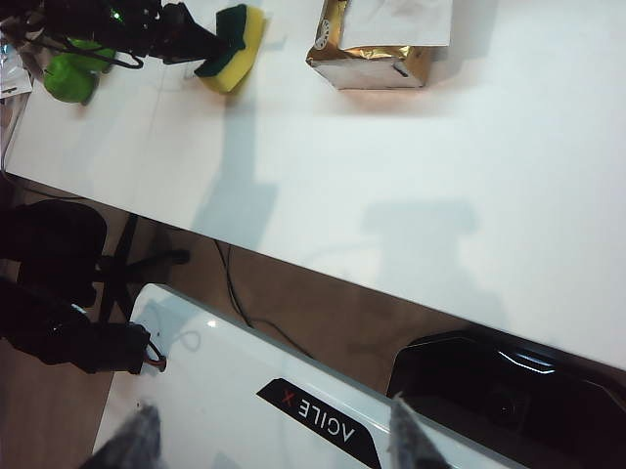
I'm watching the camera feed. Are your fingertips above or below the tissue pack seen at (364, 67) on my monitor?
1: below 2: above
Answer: 1
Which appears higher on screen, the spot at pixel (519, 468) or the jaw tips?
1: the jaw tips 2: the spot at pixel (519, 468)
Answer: 1
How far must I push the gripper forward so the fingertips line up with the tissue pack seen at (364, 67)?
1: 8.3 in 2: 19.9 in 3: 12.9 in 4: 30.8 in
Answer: 3
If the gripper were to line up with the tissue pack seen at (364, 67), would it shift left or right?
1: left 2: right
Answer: 2
